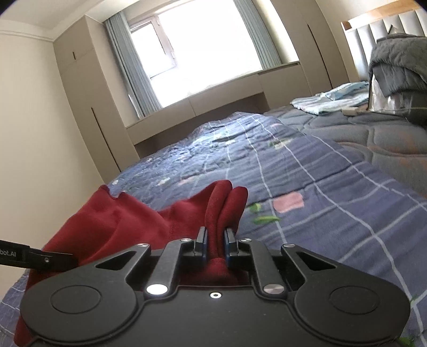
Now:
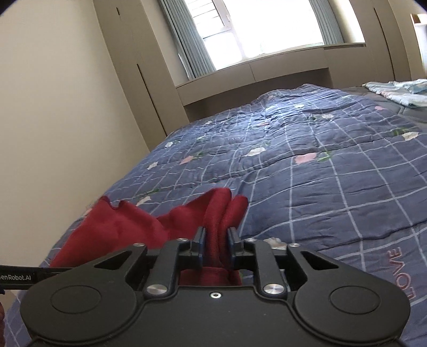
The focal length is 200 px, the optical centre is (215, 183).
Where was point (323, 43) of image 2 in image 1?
[261, 68]
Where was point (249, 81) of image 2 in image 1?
[190, 116]
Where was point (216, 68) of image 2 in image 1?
[163, 106]
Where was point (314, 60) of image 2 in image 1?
[249, 87]
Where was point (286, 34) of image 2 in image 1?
[226, 64]
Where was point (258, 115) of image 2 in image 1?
[185, 149]
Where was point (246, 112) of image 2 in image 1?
[180, 147]
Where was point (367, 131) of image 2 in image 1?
[247, 149]
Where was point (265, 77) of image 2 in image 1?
[204, 110]
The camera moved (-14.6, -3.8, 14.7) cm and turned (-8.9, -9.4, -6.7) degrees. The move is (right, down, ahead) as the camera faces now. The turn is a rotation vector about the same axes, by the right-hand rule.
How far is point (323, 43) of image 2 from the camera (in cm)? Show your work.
Match in image 1: (261, 68)
Lens distortion: too large to triangulate
Depth by eye ≈ 148.0 cm
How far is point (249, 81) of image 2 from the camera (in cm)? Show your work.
Match in image 1: (190, 116)
Lens distortion: too large to triangulate
Depth by eye ≈ 151.4 cm
